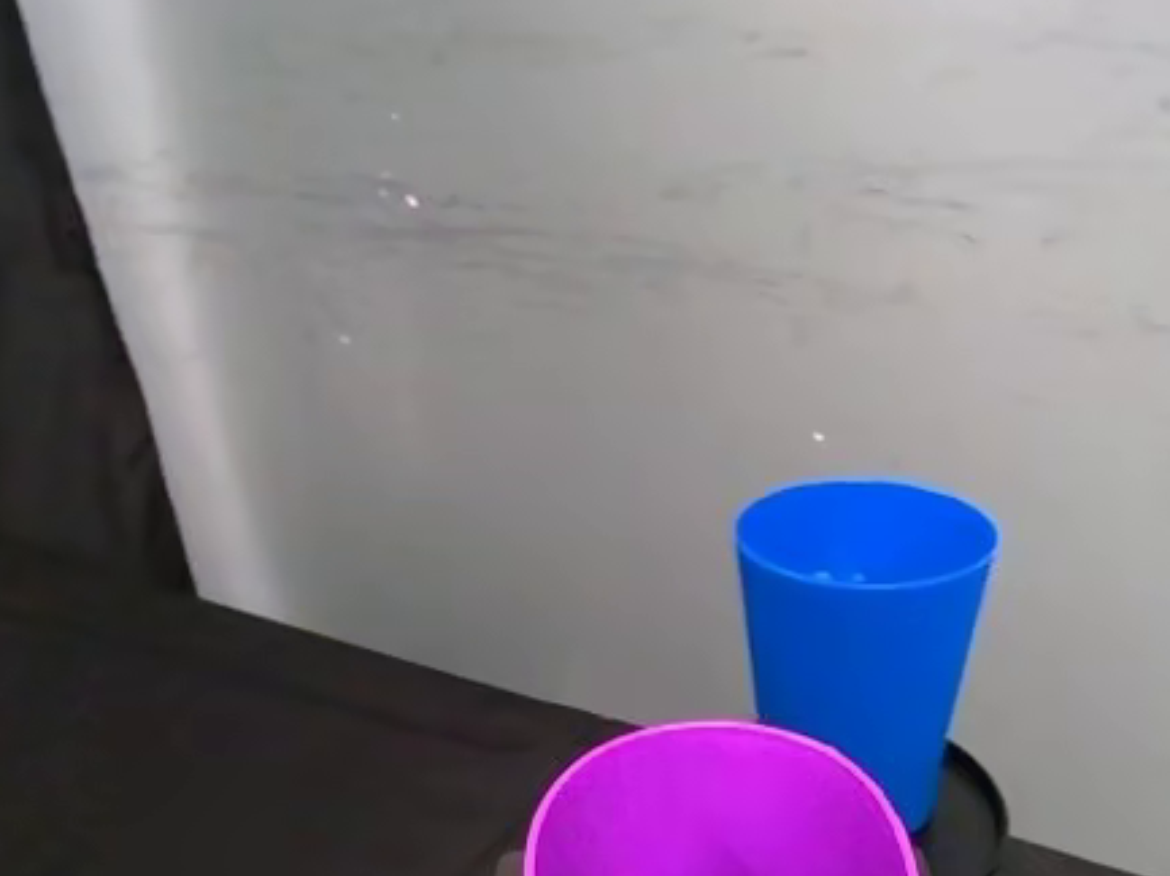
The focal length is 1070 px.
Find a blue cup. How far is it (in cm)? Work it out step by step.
Pixel: (830, 588)
Edges: (747, 616), (962, 669)
Size in pixels = √((962 - 747)² + (669 - 616)²) = 221 px
Physical size ≈ 5.3 cm
Depth = focal length · physical size / size in pixels = 1070 · 5.3 / 221 = 25.7 cm
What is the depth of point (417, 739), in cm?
48.3
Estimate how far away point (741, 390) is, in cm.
72.6
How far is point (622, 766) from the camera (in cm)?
15.7
